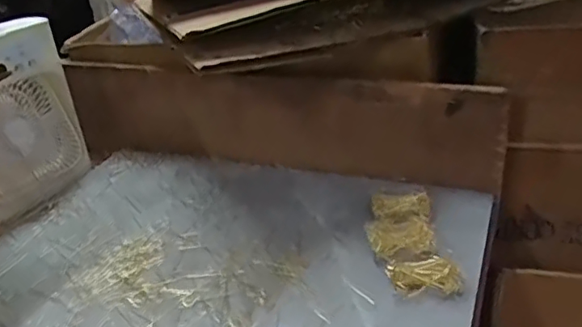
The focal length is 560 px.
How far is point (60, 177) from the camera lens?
2.838 feet

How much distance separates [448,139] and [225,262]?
33.8 cm

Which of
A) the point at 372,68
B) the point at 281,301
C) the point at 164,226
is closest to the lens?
the point at 281,301

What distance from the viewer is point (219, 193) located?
80.3 centimetres

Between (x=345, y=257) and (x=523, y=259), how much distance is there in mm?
307

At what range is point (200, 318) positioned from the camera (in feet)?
1.912

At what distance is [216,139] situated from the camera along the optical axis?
37.45 inches

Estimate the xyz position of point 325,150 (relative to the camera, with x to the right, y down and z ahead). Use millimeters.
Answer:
(53, -21, 871)

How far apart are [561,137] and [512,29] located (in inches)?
7.09

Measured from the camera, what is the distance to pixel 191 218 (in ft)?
2.497

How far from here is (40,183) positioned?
2.788 feet

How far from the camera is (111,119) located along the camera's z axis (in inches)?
39.48

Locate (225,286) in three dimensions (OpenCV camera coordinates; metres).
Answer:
(-0.073, 0.137, 0.626)

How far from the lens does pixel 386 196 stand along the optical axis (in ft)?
2.416

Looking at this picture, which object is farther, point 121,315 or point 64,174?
point 64,174

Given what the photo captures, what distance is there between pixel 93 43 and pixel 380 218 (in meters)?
0.594

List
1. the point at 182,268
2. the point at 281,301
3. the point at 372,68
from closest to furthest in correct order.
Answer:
the point at 281,301 → the point at 182,268 → the point at 372,68

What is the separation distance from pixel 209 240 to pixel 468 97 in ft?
1.216

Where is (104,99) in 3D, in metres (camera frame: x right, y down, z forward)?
(-0.326, -0.111, 0.982)

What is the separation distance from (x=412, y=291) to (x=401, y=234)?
9.5cm

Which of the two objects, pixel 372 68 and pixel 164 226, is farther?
pixel 372 68

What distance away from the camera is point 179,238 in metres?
0.724

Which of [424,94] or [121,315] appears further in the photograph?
[424,94]
